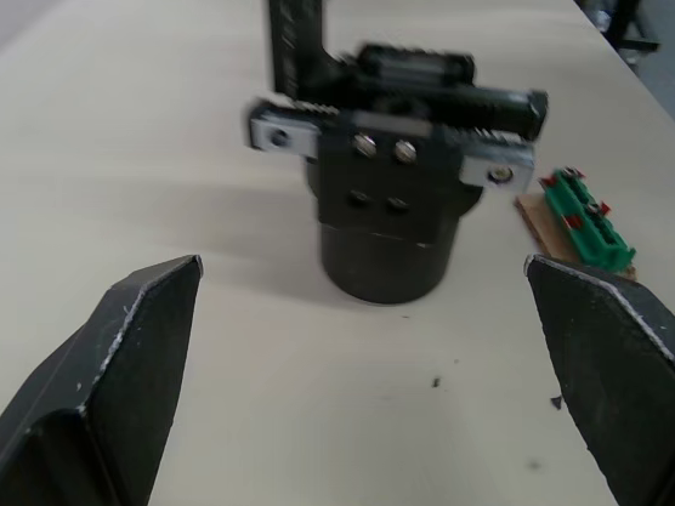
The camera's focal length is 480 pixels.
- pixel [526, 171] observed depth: 11.8 centimetres
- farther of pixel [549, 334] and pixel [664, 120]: pixel [664, 120]
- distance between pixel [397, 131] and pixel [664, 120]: 21.6 centimetres
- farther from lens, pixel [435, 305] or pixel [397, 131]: pixel [435, 305]
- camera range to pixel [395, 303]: 16.5 centimetres
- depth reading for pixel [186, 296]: 9.0 centimetres
